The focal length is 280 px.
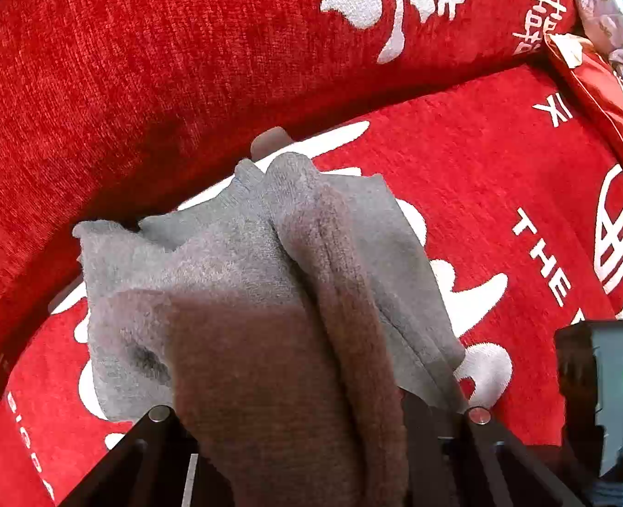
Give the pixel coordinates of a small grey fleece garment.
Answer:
(246, 283)

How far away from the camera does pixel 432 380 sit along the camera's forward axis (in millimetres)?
166

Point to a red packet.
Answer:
(615,126)

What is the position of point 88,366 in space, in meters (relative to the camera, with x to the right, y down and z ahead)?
(-0.212, 0.103, 0.191)

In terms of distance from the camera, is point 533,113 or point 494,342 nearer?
point 494,342

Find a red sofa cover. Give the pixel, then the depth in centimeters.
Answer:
(480, 191), 24.0 centimeters

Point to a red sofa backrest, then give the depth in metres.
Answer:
(135, 66), 0.099 metres

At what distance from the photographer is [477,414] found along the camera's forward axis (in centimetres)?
6.5

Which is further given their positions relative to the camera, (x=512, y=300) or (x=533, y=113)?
(x=533, y=113)

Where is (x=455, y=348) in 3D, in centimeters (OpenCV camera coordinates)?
(10.3, 6.7, 17.7)

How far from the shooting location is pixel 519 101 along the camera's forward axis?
291 millimetres

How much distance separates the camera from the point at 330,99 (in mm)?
215

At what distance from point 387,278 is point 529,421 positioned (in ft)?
0.657

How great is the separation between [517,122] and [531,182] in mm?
103

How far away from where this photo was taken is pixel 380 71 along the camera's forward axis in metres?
0.207

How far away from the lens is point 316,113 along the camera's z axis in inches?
8.89

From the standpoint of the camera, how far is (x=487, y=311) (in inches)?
7.87

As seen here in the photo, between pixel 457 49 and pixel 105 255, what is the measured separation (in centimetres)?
37.8

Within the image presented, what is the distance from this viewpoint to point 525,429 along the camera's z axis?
16.4cm

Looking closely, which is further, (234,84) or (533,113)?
(533,113)

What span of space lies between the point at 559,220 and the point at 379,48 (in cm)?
27.1
